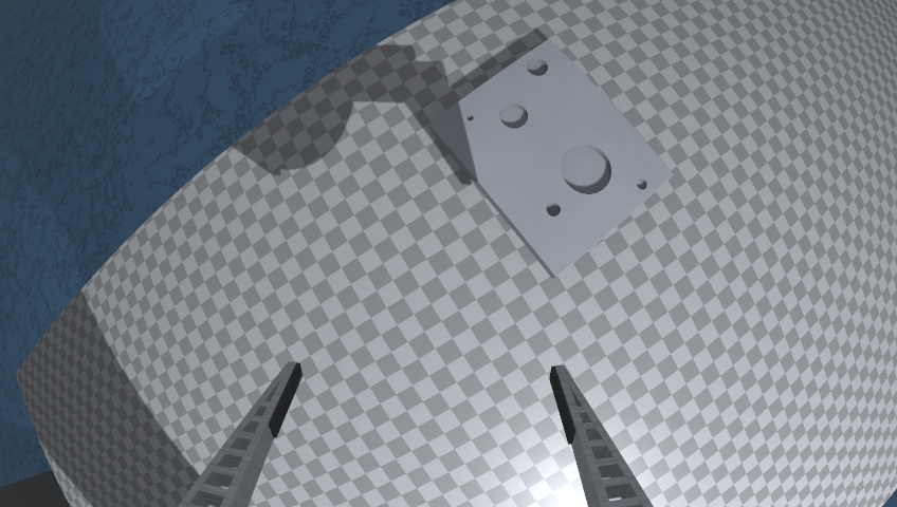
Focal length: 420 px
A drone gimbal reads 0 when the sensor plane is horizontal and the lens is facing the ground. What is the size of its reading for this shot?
7 degrees

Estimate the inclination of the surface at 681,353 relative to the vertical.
90 degrees

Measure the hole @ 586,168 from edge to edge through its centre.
4cm

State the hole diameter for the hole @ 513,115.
2cm

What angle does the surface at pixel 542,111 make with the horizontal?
0 degrees

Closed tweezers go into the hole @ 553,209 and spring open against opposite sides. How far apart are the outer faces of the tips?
1cm

